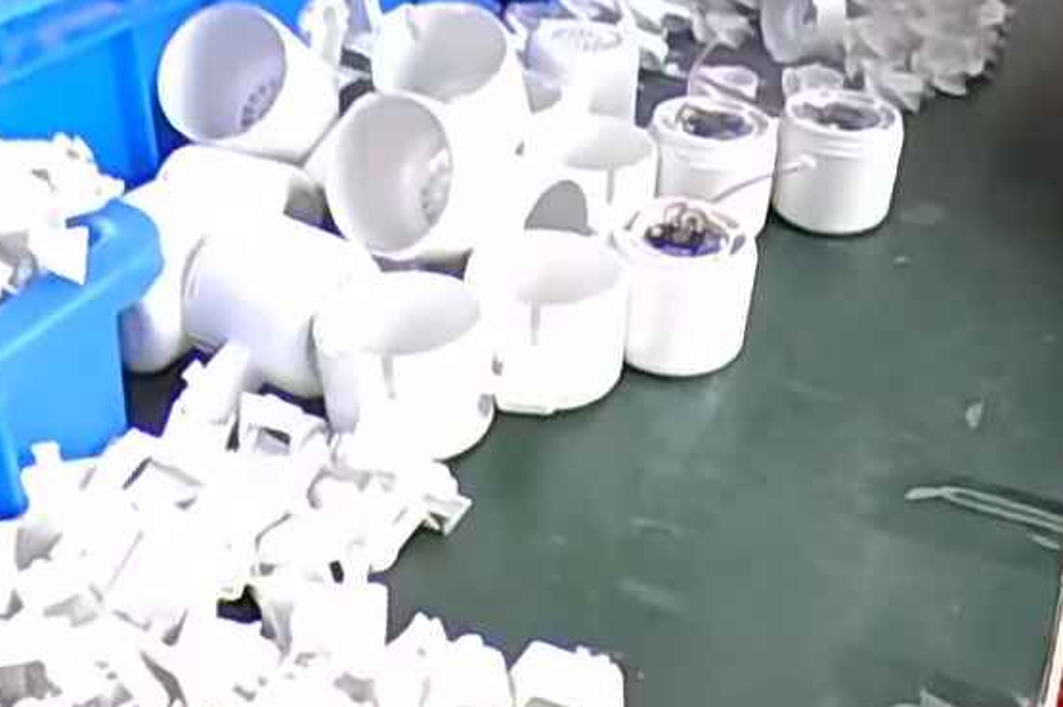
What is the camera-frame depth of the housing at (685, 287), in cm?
51.4
